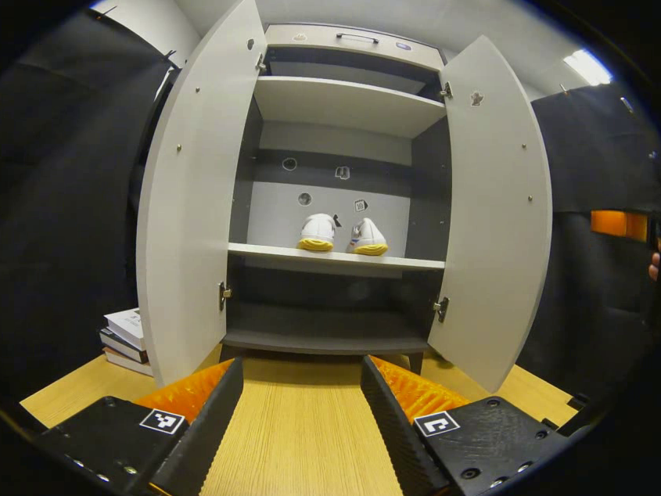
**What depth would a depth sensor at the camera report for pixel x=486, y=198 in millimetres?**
~389 millimeters

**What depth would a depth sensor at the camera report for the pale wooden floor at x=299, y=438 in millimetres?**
~316 millimeters

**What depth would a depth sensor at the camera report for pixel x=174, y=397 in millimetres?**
~79 millimeters

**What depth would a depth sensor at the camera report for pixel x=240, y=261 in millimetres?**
~646 millimeters

